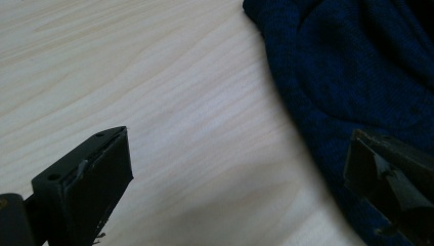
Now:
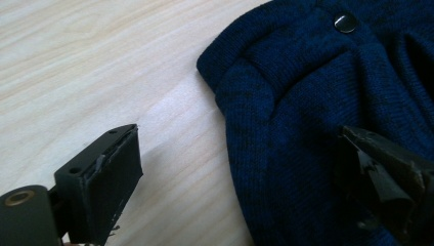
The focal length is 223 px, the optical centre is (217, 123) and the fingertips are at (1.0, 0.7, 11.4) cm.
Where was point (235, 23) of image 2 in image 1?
out of view
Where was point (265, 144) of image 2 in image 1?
[297, 51]
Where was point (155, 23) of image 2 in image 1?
out of view
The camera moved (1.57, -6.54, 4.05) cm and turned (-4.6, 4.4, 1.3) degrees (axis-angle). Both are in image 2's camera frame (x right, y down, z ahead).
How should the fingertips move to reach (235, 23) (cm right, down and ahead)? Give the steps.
Same point in image 1: out of view, so can't triangulate
Depth ≈ 10.1 cm
Right of the camera = (x − centre x) × depth / focal length = (235 − 217) × 10.1 / 223 = 0.8 cm
Down from the camera = (y − centre y) × depth / focal length = (23 − 123) × 10.1 / 223 = -4.5 cm
From the fingertips = (right, down, depth) − fingertips = (0.8, -4.5, 10.1) − (1.0, 0.7, 11.4) = (-0.2, -5.2, -1.3) cm
Would closing now pinch that exact spot? no
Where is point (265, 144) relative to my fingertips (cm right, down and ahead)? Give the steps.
Same point in image 1: (297, 51)
Lens distortion: small
With the camera's turn undone = (297, 51) rotated by (4.6, -4.4, -1.3) degrees = (278, 31)
Shift in y = 31 − 144 = -113 px
Pixels from centre = 31 − 123 = -92 px
Depth = (focal length × move down − pixels from centre × move ahead) / shift = (223 × (-6.54) − (-92) × 4.05) / (-113) = (-1458.42 − (-372.6)) / (-113) = -1085.82 / (-113) = 9.6 cm
Right of the camera = (x − centre x) × depth / focal length = (265 − 217) × 9.6 / 223 = 2.1 cm
Down from the camera = (y − centre y) × depth / focal length = (144 − 123) × 9.6 / 223 = 0.9 cm
From the fingertips = (right, down, depth) − fingertips = (2.1, 0.9, 9.6) − (1.0, 0.7, 11.4) = (1.1, 0.2, -1.8) cm
Would closing now pinch that exact spot? yes
